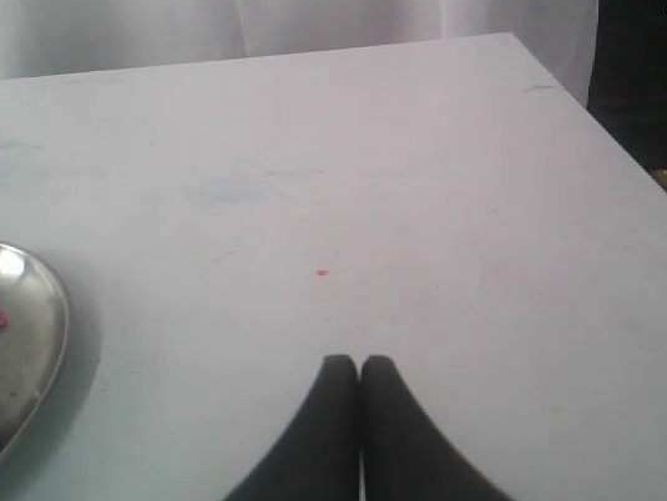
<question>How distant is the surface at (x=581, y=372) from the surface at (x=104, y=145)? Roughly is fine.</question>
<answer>Roughly 44 cm.</answer>
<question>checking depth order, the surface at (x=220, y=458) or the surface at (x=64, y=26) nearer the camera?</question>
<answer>the surface at (x=220, y=458)</answer>
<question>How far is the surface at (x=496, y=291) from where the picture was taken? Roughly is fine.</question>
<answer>The depth is 38 cm.</answer>
